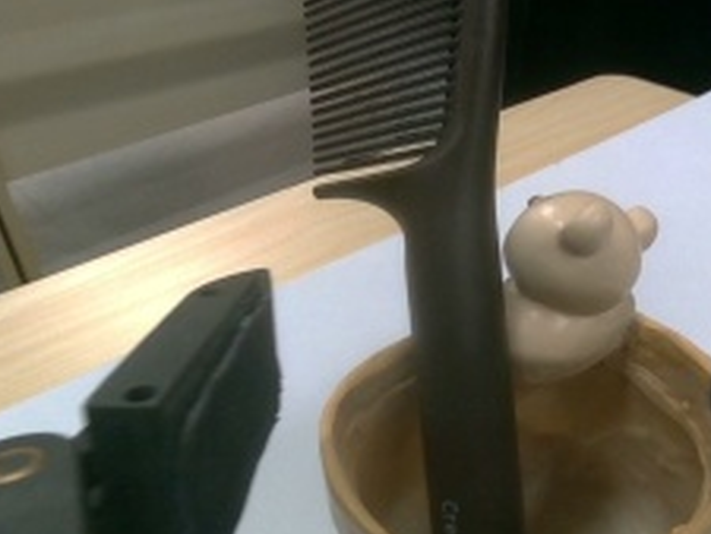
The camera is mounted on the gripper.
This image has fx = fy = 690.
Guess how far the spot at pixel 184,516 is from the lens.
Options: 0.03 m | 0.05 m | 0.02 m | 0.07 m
0.07 m
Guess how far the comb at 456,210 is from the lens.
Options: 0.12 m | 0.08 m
0.12 m
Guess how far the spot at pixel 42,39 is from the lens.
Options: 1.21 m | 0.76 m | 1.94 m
1.21 m
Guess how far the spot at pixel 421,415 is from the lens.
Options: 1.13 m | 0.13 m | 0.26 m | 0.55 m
0.13 m
